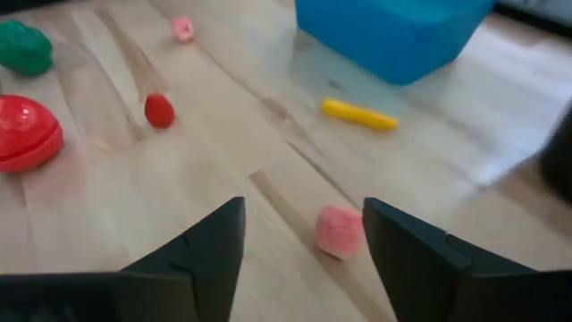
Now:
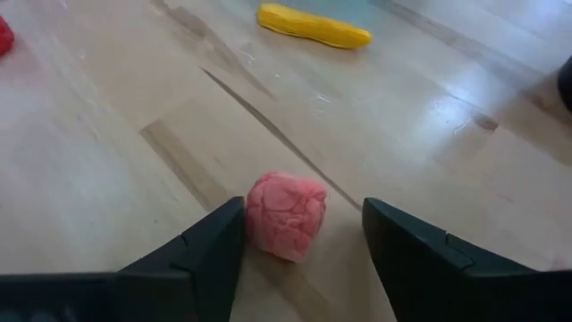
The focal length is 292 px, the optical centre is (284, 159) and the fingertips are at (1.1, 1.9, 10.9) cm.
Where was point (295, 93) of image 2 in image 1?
[345, 159]
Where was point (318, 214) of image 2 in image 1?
[358, 230]
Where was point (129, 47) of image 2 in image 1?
[238, 123]
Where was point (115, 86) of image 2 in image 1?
[231, 147]
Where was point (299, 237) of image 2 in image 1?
[347, 243]
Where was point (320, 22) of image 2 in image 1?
[363, 113]
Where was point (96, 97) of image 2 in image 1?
[220, 154]
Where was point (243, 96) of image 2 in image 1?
[311, 159]
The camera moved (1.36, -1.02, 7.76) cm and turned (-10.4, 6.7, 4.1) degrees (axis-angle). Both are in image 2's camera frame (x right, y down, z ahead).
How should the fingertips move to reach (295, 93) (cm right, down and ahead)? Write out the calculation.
In image 1: (345, 159)
Lens distortion: small
With the camera's turn undone = (345, 159) rotated by (10.4, -6.7, -4.1) degrees = (309, 103)
Shift in x = 309 - 295 = 14 px
Pixels from centre = 309 - 284 = 25 px
Depth = (focal length · move right - pixels from centre · move ahead) / shift = (292 · 1.36 - 25 · 7.76) / 14 = (397.12 - 194) / 14 = 203.12 / 14 = 14.5 cm
Right of the camera = (x - centre x) · depth / focal length = (295 - 284) · 14.5 / 292 = 0.5 cm
Down from the camera = (y - centre y) · depth / focal length = (93 - 159) · 14.5 / 292 = -3.3 cm
Offset = (right, down, depth) - fingertips = (0.5, -3.3, 14.5) - (1.1, 1.9, 10.9) = (-0.6, -5.2, 3.6) cm
Between the fingers? no
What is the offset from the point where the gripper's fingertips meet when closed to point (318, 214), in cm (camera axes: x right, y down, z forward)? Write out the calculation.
In image 1: (358, 230)
Lens distortion: small
With the camera's turn undone = (358, 230) rotated by (10.4, -6.7, -4.1) degrees = (324, 171)
Shift in y = 171 - 214 = -43 px
Pixels from centre = 171 - 159 = 12 px
Depth = (focal length · move down - pixels from centre · move ahead) / shift = (292 · (-1.02) - 12 · 7.76) / (-43) = (-297.84 - 93.12) / (-43) = -390.96 / (-43) = 9.1 cm
Right of the camera = (x - centre x) · depth / focal length = (318 - 284) · 9.1 / 292 = 1.1 cm
Down from the camera = (y - centre y) · depth / focal length = (214 - 159) · 9.1 / 292 = 1.7 cm
Offset = (right, down, depth) - fingertips = (1.1, 1.7, 9.1) - (1.1, 1.9, 10.9) = (0.0, -0.2, -1.8) cm
Between the fingers? yes
